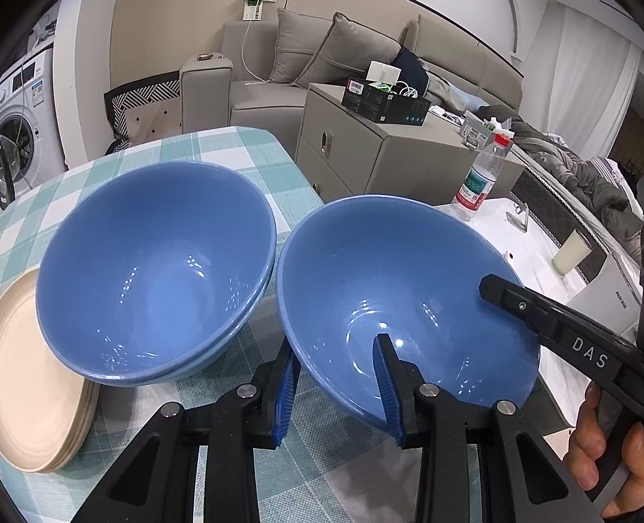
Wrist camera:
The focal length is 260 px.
1. Of point 333,234 and point 445,95, which one is farther from the camera?
point 445,95
2. Estimate depth: point 491,79. [mm] A rough figure will do. Just the number.
1681
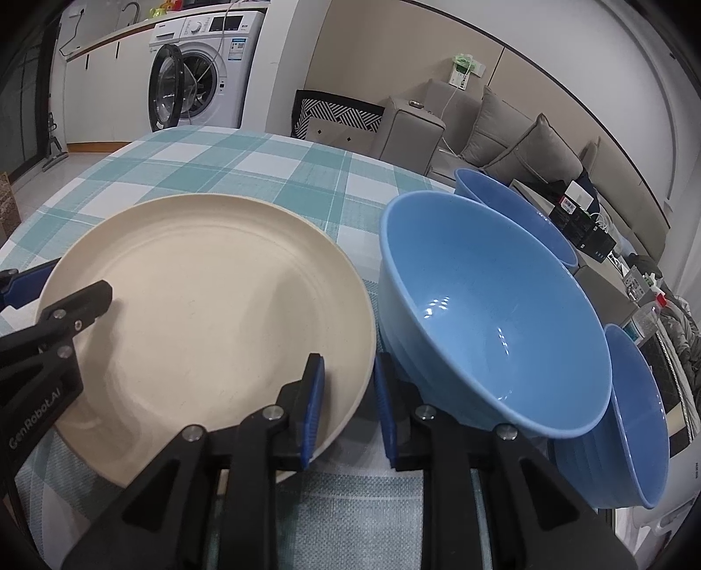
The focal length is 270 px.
3. Of point 317,75 and point 454,349, which one is farther from the camera?
point 317,75
4. Estimate depth: point 525,425. [mm] A rough figure will do. Just the number.
65
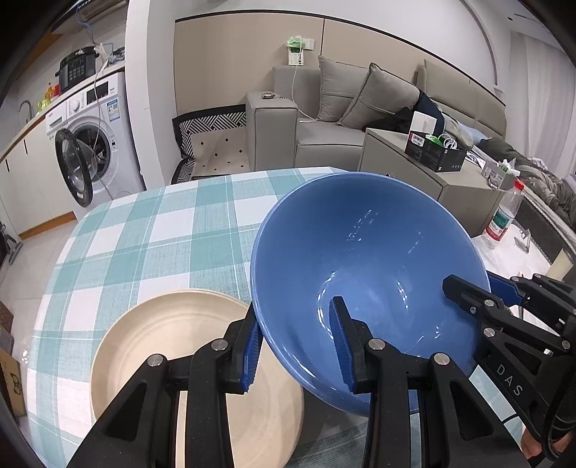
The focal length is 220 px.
5. Of point 382,256 and point 372,166, which one is farther from the camera?
point 372,166
6. Estimate depth: point 236,82. [mm] A rough figure will do. Just the number.
1178
